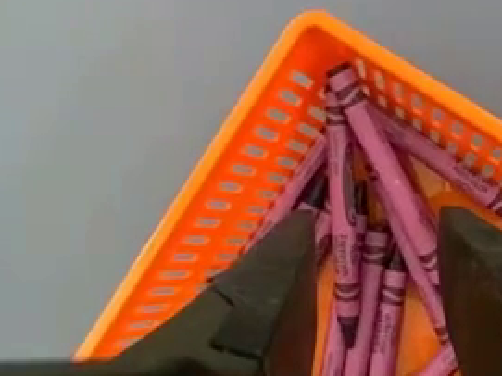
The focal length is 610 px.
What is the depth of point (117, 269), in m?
0.25
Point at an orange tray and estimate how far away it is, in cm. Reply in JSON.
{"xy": [267, 136], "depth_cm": 19.9}
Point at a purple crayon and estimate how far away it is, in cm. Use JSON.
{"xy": [341, 180], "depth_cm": 20.2}
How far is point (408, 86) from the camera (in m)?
0.17
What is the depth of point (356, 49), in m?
0.17
